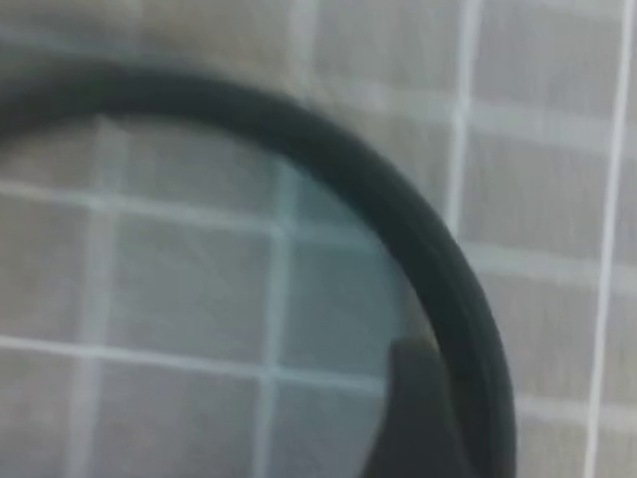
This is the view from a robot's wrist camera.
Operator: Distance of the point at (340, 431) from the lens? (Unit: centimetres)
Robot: ~29.8cm
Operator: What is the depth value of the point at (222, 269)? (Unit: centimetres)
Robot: ~29.4cm
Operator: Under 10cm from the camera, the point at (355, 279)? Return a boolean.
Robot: false
